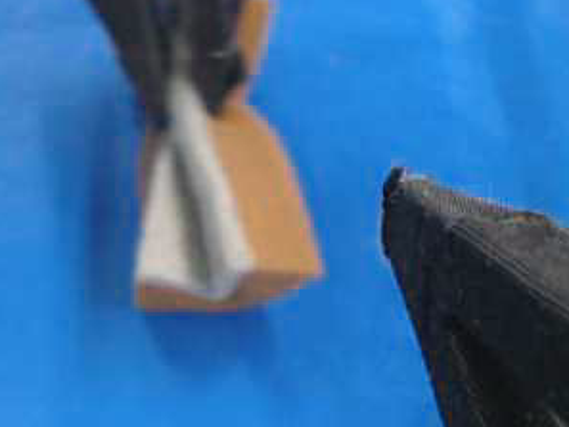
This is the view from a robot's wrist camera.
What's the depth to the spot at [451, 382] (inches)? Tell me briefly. Close to 5.6in.
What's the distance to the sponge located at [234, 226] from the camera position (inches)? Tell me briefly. 12.3in or so.
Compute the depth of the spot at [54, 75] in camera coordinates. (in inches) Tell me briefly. About 16.3in from the camera.
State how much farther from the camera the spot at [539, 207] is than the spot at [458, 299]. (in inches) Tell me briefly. Close to 9.7in.
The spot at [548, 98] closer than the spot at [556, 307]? no
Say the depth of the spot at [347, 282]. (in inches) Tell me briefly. 14.7in.
